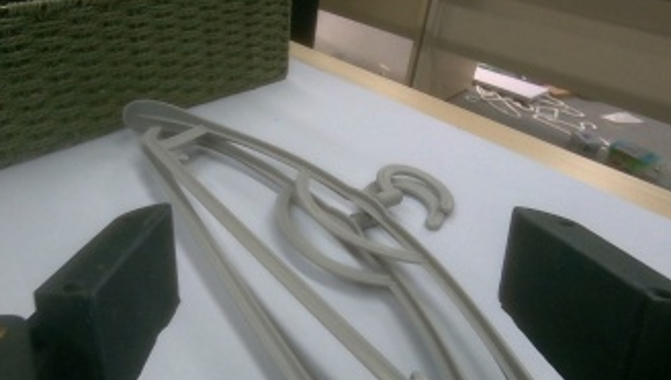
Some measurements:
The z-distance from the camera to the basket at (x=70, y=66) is 0.34 m.
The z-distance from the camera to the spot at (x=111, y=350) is 0.07 m.
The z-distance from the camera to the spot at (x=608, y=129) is 2.16 m.
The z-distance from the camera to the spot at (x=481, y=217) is 0.36 m.
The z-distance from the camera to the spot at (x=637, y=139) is 2.09 m.
